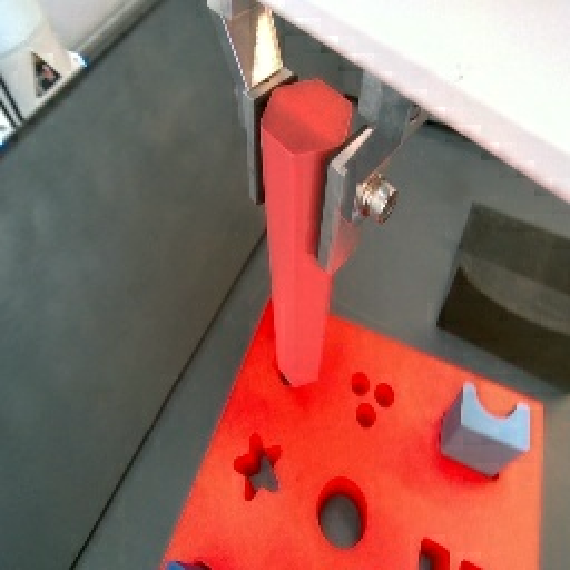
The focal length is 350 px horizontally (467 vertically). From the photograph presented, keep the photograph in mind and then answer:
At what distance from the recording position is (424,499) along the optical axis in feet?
0.800

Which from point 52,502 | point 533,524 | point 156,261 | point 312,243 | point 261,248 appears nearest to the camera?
point 312,243

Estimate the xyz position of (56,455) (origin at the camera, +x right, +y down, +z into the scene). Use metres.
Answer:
(-0.187, 0.106, 0.291)

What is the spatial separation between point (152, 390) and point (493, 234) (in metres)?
0.369

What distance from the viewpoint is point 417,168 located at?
0.449 m

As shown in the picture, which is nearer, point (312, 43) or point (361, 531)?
point (361, 531)

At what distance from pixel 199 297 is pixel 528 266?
34.3 cm

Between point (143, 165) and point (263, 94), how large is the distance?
25.3 cm

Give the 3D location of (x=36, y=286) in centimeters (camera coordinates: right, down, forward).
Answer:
(-20.3, -0.1, 29.0)

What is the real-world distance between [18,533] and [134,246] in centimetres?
19.8

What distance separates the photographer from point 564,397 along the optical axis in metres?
0.310

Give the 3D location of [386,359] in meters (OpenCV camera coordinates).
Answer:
(0.090, 0.045, 0.291)

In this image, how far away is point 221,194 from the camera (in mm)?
392

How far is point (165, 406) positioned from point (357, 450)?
19.3cm

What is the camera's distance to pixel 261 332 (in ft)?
1.035

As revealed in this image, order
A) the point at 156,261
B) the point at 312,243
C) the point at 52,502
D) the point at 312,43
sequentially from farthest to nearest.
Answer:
the point at 312,43 > the point at 156,261 > the point at 52,502 > the point at 312,243

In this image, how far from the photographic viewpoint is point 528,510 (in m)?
0.234

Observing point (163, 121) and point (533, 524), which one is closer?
point (533, 524)

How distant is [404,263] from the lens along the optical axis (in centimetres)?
38.9

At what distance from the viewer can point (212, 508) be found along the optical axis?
0.257m

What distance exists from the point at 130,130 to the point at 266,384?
227mm

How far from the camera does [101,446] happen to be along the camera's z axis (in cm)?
31.1

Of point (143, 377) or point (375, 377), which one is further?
point (143, 377)
